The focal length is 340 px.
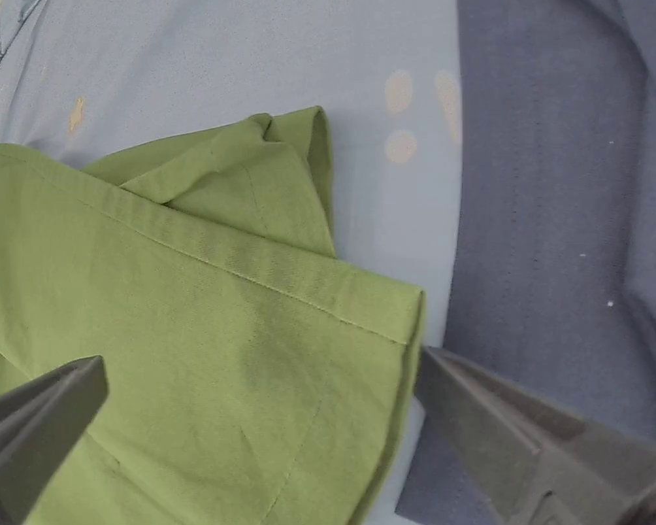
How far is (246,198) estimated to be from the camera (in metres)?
0.115

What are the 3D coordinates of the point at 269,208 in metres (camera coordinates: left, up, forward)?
(0.020, 0.018, 0.112)

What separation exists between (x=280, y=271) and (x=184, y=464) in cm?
9.2

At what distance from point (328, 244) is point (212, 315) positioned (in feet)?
0.162

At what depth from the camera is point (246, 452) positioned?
0.369 ft

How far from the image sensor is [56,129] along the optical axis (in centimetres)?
24.9

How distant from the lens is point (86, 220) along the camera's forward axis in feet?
0.492

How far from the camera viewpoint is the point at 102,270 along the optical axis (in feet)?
0.470

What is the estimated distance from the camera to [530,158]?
0.088 meters

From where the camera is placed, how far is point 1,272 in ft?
0.641

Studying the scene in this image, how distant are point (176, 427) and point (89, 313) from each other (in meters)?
0.076

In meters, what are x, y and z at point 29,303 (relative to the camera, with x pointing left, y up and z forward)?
(0.202, -0.039, 0.178)

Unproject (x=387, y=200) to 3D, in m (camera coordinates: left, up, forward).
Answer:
(-0.019, 0.019, 0.108)

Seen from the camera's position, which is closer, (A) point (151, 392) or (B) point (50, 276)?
(A) point (151, 392)

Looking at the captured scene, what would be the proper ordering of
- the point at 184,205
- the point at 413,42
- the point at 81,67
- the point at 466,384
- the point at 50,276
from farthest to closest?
the point at 81,67
the point at 50,276
the point at 184,205
the point at 413,42
the point at 466,384

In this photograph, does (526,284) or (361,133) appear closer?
(526,284)

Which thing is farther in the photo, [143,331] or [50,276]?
[50,276]

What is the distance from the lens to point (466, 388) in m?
0.078

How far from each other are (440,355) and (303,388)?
0.042 meters

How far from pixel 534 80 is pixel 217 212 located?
0.114 metres

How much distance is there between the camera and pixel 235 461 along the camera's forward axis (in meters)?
0.114

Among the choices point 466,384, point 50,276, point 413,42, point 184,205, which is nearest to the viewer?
point 466,384

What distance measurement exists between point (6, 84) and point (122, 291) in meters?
0.777
